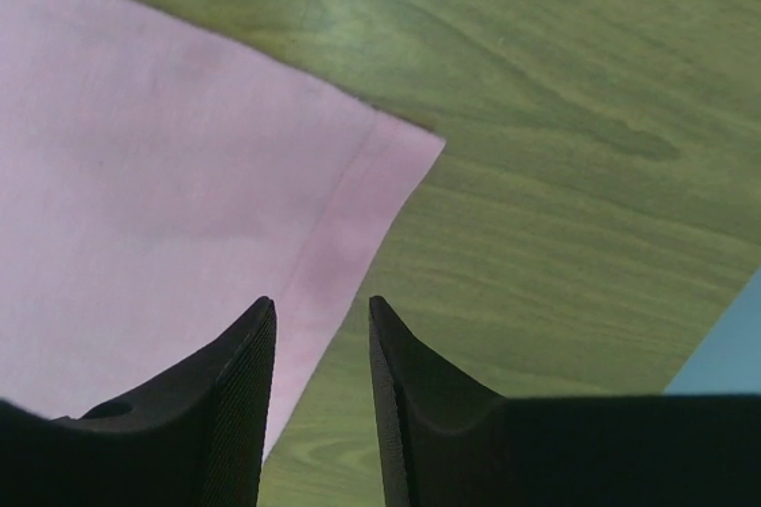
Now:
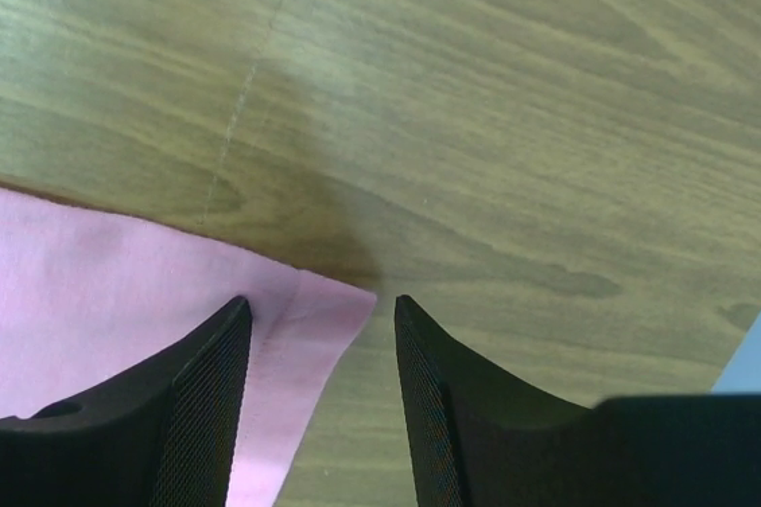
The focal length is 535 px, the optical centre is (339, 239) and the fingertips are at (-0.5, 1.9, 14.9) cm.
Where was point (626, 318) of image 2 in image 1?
[682, 185]
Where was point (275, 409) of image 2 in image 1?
[340, 248]
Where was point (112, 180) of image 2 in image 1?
out of view
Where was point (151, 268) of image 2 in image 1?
[244, 91]
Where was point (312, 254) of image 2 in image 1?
[390, 84]
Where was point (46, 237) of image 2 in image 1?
[156, 48]
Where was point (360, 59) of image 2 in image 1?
out of view
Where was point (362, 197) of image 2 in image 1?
[443, 29]
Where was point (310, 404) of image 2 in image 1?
[374, 244]
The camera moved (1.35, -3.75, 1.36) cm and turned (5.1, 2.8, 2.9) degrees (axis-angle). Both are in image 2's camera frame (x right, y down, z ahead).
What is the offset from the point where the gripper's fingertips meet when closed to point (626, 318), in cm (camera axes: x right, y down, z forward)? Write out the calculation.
In image 1: (682, 185)
Lens distortion: small
Corrected for the turn = (682, 185) rotated by (-5.1, -2.8, -2.9) degrees = (642, 218)
Disparity in y = 218 - 318 = -100 px
Pixels from centre = 218 - 239 = -21 px
Depth = (focal length * move down - pixels from centre * move ahead) / disparity = (535 * (-3.75) - (-21) * 1.36) / (-100) = (-2006.25 - (-28.56)) / (-100) = -1977.69 / (-100) = 19.8 cm
Right of the camera ≈ 10.8 cm
Down from the camera ≈ 3.0 cm
From the fingertips = (right, down, depth) - fingertips = (10.8, 3.0, 19.8) - (-0.5, 1.9, 14.9) = (11.3, 1.1, 4.9) cm
Between the fingers? no
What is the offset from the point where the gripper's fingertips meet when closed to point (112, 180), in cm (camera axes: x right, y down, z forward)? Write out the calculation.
In image 1: out of view, so can't triangulate
Estimated depth ≈ 13.4 cm
Right of the camera = (x - centre x) * depth / focal length = (112 - 339) * 13.4 / 535 = -5.7 cm
Down from the camera = (y - centre y) * depth / focal length = (180 - 239) * 13.4 / 535 = -1.5 cm
From the fingertips = (right, down, depth) - fingertips = (-5.7, -1.5, 13.4) - (-0.5, 1.9, 14.9) = (-5.2, -3.4, -1.5) cm
Between the fingers? no
